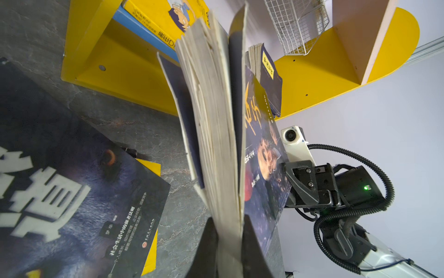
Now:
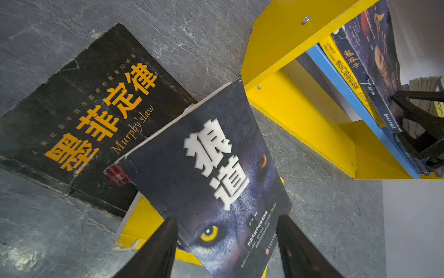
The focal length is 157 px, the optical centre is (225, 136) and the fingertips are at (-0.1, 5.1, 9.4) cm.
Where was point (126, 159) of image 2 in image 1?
out of view
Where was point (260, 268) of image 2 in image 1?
[138, 266]
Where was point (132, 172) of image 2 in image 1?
out of view
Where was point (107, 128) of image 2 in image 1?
out of view
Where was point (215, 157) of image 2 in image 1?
out of view
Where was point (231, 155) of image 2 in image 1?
[35, 171]
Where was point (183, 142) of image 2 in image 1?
out of view
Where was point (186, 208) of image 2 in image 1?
out of view
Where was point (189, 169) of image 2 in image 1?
out of view
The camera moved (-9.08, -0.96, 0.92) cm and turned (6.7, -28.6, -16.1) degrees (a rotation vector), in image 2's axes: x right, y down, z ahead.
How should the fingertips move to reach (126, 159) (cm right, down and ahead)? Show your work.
Match in image 1: out of view, so can't triangulate
Depth ≈ 11.8 cm
Right of the camera = (x − centre x) × depth / focal length = (126 − 225) × 11.8 / 157 = -7.4 cm
Down from the camera = (y − centre y) × depth / focal length = (159 − 136) × 11.8 / 157 = 1.7 cm
From the fingertips = (right, down, depth) − fingertips = (-7.4, 1.7, 11.8) − (-0.1, 5.1, 9.4) = (-7.3, -3.4, 2.4) cm
Between the fingers? no
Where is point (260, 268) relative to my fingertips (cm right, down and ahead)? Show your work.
Match in image 1: (138, 266)
Lens distortion: small
Without the rotation = (138, 266) rotated by (-6.7, 28.6, 16.1) degrees = (189, 255)
Parallax in x = 189 − 260 = -71 px
Pixels from centre = 189 − 225 = -36 px
Depth = (focal length × move right − pixels from centre × move ahead) / parallax = (157 × (-9.08) − (-36) × 0.92) / (-71) = (-1425.56 − (-33.12)) / (-71) = -1392.44 / (-71) = 19.6 cm
Right of the camera ≈ 4.5 cm
Down from the camera ≈ 15.4 cm
From the fingertips = (right, down, depth) − fingertips = (4.5, 15.4, 19.6) − (-0.1, 5.1, 9.4) = (4.6, 10.3, 10.2) cm
Between the fingers? no
